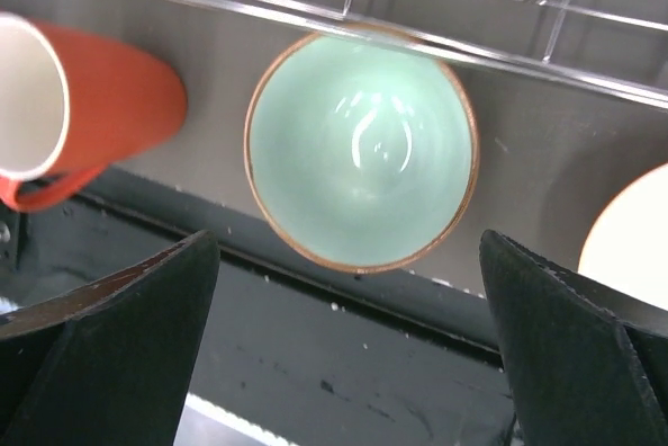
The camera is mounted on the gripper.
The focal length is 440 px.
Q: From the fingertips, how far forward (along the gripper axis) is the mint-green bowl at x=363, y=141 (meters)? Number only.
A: 0.100
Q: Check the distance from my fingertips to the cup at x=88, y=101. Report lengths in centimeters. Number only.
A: 16.6
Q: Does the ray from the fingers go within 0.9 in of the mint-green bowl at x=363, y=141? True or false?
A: false
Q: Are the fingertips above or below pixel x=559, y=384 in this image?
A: above
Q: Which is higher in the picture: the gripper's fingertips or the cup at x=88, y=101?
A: the cup at x=88, y=101
